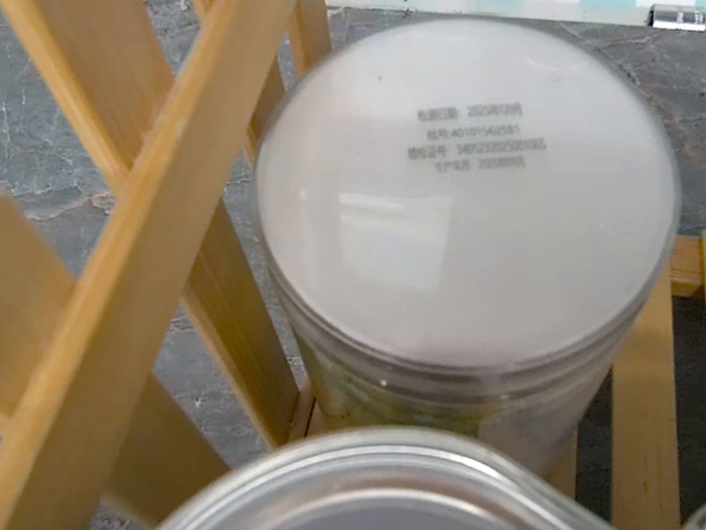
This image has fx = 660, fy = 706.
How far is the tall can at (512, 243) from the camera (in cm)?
12.6
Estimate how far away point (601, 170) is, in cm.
13.2
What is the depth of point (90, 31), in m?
0.09
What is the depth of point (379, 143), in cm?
13.8
